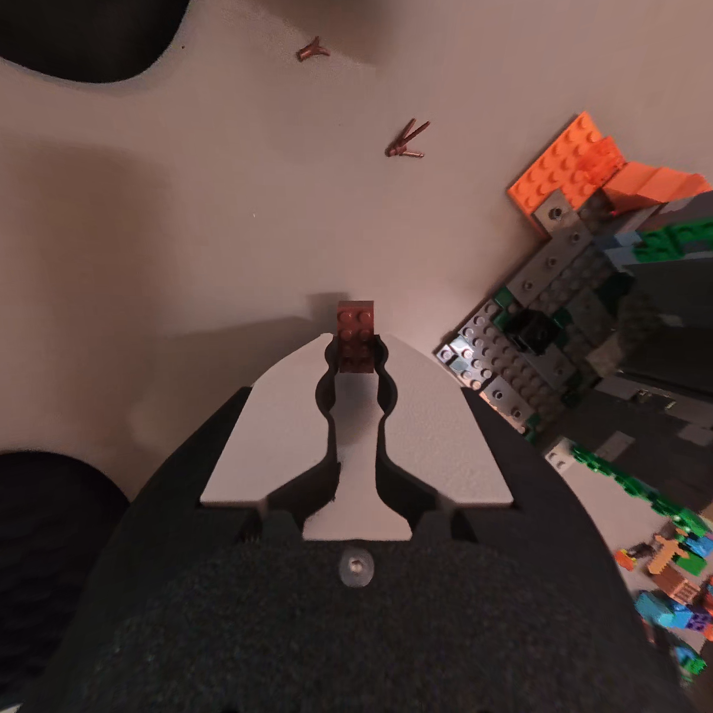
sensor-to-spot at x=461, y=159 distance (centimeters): 14
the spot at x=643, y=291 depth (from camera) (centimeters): 15
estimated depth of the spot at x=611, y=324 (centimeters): 16
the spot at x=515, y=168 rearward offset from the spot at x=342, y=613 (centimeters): 10
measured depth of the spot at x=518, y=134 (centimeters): 14
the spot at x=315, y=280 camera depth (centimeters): 15
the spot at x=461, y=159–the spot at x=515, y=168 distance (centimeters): 3
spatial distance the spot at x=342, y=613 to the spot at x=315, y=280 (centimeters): 13
